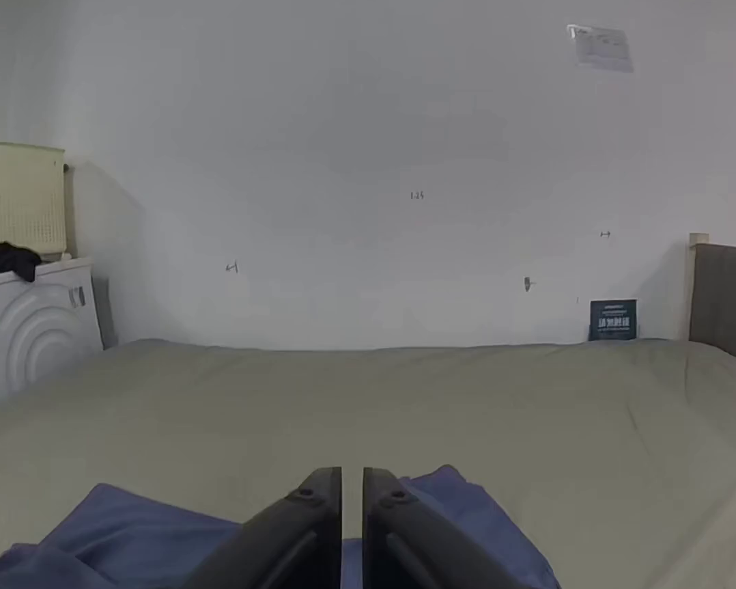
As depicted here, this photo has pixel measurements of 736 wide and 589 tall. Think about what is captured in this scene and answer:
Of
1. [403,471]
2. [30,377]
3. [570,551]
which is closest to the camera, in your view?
[570,551]

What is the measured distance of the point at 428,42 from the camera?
1.085m

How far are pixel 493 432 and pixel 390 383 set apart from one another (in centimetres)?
30.5

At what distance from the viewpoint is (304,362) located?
1.077m

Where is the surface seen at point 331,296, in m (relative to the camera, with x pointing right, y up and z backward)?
(-0.119, -0.008, -1.259)

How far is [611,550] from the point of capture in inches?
12.84

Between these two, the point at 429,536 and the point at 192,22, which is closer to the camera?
the point at 429,536

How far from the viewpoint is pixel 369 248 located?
47.98 inches

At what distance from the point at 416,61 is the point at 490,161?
405mm

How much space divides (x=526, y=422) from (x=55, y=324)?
1.453m

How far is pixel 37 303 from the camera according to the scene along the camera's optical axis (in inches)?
39.13

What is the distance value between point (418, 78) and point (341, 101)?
25.8cm

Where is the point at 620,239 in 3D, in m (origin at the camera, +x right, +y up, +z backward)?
(0.823, 0.183, -1.092)

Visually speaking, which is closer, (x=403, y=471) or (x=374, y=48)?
(x=403, y=471)

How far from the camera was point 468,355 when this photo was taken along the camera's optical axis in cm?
105.2

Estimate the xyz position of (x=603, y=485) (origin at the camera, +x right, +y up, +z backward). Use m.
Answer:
(0.335, -0.267, -0.442)

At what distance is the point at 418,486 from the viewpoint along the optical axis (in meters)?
0.480

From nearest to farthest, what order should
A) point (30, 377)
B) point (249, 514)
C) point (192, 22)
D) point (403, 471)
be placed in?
point (249, 514) → point (403, 471) → point (30, 377) → point (192, 22)

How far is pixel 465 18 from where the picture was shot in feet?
3.449

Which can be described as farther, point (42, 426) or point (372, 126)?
point (372, 126)

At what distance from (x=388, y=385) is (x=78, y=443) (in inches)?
26.86

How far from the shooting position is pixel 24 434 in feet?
1.896

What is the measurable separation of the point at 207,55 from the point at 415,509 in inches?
61.87
